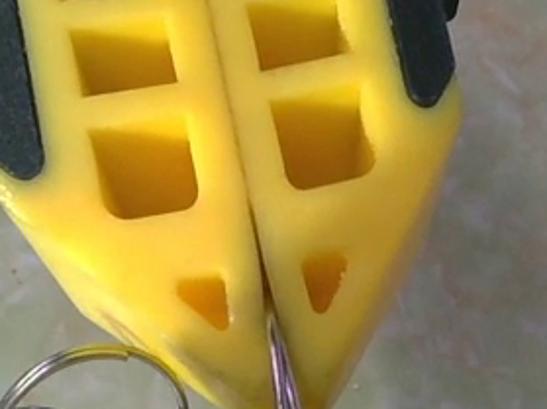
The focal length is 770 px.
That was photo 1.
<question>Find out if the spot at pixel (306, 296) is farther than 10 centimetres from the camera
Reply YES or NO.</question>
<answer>NO</answer>
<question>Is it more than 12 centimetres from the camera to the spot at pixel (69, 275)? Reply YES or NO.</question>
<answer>NO</answer>
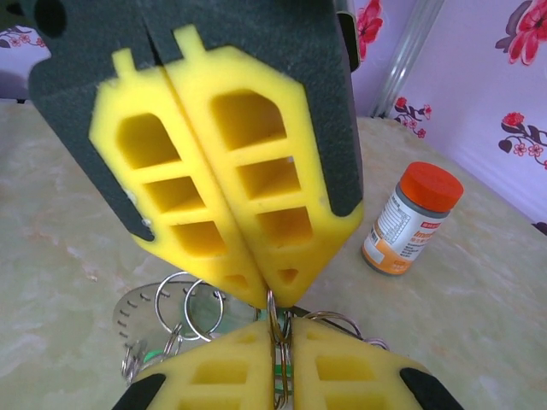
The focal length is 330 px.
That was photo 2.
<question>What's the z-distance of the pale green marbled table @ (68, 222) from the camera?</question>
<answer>It's 29.4 centimetres away.</answer>
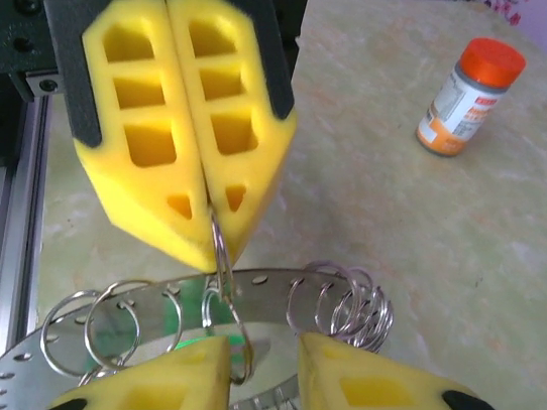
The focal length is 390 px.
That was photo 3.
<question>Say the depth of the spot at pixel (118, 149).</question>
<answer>About 8.2 centimetres.</answer>
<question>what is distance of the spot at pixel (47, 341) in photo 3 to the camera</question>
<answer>It's roughly 9.7 centimetres from the lens.</answer>
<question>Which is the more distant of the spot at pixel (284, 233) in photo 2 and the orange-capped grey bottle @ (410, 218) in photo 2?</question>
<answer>The orange-capped grey bottle @ (410, 218) in photo 2, by depth.</answer>
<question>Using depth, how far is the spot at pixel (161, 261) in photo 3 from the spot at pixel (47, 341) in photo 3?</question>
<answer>They're about 19.2 centimetres apart.</answer>
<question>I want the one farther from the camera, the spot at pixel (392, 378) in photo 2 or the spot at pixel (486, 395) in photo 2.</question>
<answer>The spot at pixel (486, 395) in photo 2.</answer>
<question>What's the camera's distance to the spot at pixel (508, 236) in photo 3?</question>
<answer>36.8 centimetres from the camera.</answer>
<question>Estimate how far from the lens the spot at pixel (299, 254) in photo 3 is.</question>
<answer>Roughly 31.4 centimetres from the viewpoint.</answer>
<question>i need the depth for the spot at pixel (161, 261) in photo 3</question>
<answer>Around 28.8 centimetres.</answer>
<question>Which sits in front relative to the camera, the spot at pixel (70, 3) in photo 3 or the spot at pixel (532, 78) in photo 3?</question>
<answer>The closer one is the spot at pixel (70, 3) in photo 3.</answer>
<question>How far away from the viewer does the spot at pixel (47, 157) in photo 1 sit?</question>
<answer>It's about 7.9 centimetres away.</answer>
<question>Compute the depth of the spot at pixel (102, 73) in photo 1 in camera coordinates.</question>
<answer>Close to 8.6 centimetres.</answer>
